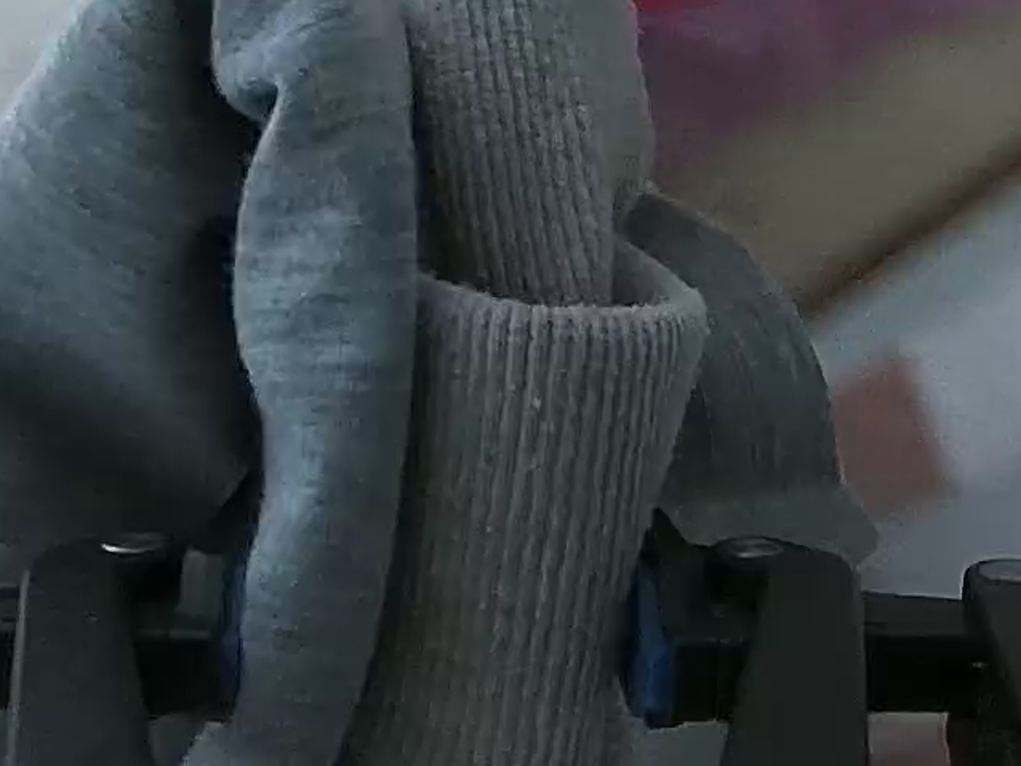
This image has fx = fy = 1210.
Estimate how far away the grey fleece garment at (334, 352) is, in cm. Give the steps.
Real size ≈ 8.0 cm
Edge pixels: (48, 58), (617, 643)
Size in pixels = √((617 - 48)² + (643 - 58)²) = 816 px
Distance = focal length × real size / size in pixels = 1210 × 8.0 / 816 = 11.9 cm
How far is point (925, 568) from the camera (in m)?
0.266
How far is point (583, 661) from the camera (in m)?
0.109
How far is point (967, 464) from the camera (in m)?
0.281
